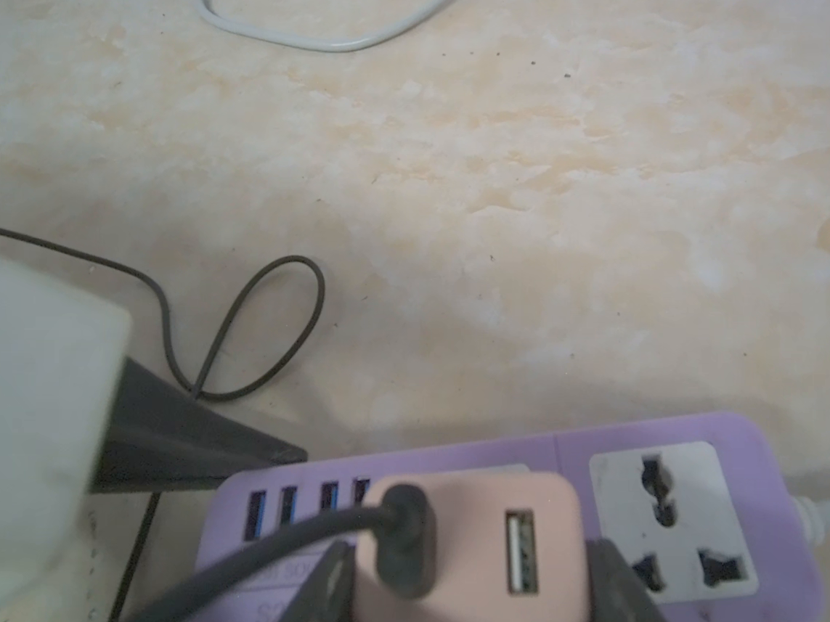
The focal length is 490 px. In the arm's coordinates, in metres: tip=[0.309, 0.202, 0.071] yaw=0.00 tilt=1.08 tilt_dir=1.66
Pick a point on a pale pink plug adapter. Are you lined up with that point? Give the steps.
Pale pink plug adapter: pixel (508, 596)
Going straight down, the gripper lands at: (472, 541)
Error right in the picture: about 0.009 m
Error up in the picture: about -0.010 m
Picture right, in the arm's axes = (cos(yaw), sin(yaw)) = (cos(0.00), sin(0.00)) = (1.000, 0.000)
Picture up, in the arm's axes = (-sin(yaw), cos(yaw)) = (0.000, 1.000)
Move = error right * picture right + error up * picture up = 0.009 * (1.000, 0.000) + (-0.010) * (0.000, 1.000) = (0.009, -0.010) m
Goal = tip + move = (0.309, 0.202) + (0.009, -0.010) = (0.318, 0.192) m
Distance to move = sqrt(0.009^2 + (-0.010)^2) = 0.013 m
Lined up (within 0.02 m)? 0.013 < 0.02, so yes
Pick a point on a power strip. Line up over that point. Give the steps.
Power strip: pixel (677, 484)
Going straight down, the gripper lands at: (472, 541)
Error right in the picture: about 0.045 m
Error up in the picture: about 0.013 m
Picture right, in the arm's axes = (cos(yaw), sin(yaw)) = (cos(0.00), sin(0.00)) = (1.000, 0.000)
Picture up, in the arm's axes = (-sin(yaw), cos(yaw)) = (0.000, 1.000)
Move = error right * picture right + error up * picture up = 0.045 * (1.000, 0.000) + 0.013 * (0.000, 1.000) = (0.045, 0.013) m
Goal = tip + move = (0.309, 0.202) + (0.045, 0.013) = (0.354, 0.215) m
Distance to move = sqrt(0.045^2 + 0.013^2) = 0.047 m
Lined up already (within 0.02 m)? 0.047 >= 0.02, so no
